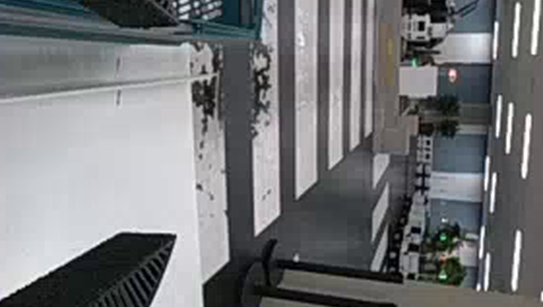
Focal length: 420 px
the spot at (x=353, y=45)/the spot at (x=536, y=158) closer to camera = The spot at (x=353, y=45)
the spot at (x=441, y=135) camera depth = 1328 centimetres
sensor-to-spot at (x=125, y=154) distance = 50 centimetres
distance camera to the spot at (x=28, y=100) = 36 centimetres
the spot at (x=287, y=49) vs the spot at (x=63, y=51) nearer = The spot at (x=63, y=51)
